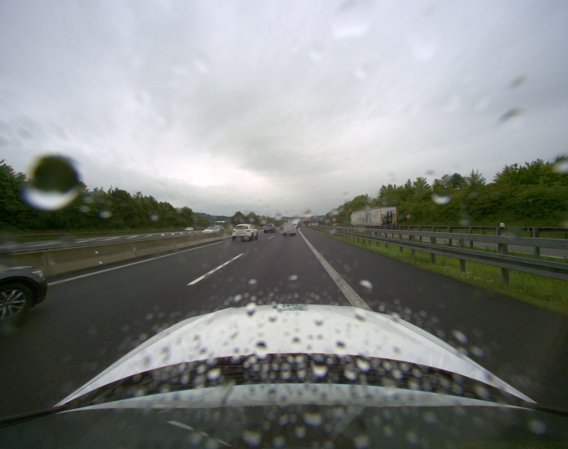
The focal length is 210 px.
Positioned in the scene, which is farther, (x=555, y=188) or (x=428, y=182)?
(x=428, y=182)

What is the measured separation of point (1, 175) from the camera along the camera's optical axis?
99.3ft

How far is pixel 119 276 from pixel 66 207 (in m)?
49.3

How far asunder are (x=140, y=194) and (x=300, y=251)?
77.7m

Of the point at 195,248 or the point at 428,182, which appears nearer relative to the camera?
the point at 195,248

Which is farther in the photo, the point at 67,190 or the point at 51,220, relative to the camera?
the point at 67,190

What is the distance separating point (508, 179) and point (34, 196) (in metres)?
69.9

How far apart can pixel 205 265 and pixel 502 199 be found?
98.4 feet

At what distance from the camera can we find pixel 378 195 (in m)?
65.8

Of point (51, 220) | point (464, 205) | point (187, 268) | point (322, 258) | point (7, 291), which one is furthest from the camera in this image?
point (51, 220)

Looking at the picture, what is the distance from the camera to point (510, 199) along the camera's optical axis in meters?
21.2

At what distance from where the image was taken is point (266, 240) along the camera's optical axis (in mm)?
20614

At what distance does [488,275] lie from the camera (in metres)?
6.37

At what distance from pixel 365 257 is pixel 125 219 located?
64.5 metres

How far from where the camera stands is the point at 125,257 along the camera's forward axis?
974 cm

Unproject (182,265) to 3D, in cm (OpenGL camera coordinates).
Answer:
(-390, -157, -833)

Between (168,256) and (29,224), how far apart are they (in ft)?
132

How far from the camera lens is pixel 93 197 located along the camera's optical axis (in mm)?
49197

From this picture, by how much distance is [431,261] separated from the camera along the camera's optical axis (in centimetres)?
786

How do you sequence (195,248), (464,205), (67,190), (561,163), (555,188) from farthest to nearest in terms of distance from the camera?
(67,190)
(464,205)
(561,163)
(555,188)
(195,248)

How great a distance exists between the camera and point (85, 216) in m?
43.8

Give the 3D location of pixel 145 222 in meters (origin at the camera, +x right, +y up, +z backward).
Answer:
(-41.32, 0.70, -64.79)

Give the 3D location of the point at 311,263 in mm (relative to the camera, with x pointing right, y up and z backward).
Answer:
(1082, -1474, -8273)
